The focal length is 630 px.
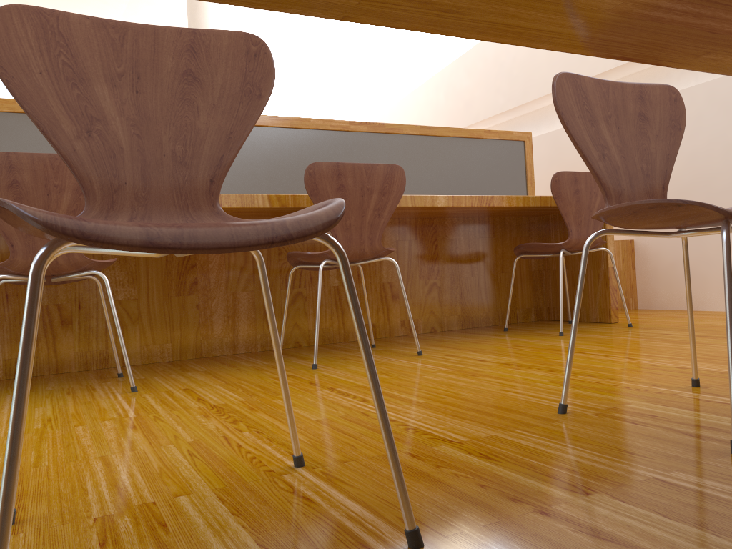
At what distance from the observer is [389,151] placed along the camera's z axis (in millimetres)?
3056

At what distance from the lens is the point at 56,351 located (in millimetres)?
2342

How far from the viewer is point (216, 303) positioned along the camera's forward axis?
2.61m

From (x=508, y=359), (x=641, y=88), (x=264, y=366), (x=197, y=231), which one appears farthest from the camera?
(x=264, y=366)

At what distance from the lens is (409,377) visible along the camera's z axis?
1816mm

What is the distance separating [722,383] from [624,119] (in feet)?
2.15

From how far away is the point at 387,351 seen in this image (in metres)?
2.45

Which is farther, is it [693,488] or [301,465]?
[301,465]

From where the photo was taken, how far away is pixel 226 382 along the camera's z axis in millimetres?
1906

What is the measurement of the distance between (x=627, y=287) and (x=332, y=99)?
16.5 ft

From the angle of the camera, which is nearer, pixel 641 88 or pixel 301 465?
pixel 301 465

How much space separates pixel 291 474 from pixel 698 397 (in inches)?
35.5

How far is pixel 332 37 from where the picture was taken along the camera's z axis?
24.1 feet

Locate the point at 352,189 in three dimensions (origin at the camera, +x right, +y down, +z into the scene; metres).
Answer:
(-0.05, -0.29, 2.17)

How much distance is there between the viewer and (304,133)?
9.38ft

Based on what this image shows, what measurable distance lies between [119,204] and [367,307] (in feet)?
5.72

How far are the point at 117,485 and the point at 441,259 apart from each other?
7.57ft

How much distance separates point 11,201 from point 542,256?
8.96 feet

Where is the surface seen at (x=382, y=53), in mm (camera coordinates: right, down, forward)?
(176, -2307, 6631)

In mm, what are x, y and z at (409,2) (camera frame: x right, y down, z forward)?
(42, -261, 608)

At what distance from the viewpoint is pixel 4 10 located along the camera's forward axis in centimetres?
83

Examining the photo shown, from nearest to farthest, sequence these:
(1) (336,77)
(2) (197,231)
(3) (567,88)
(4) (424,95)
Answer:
(2) (197,231)
(3) (567,88)
(4) (424,95)
(1) (336,77)

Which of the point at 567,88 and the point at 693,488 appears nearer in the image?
the point at 693,488
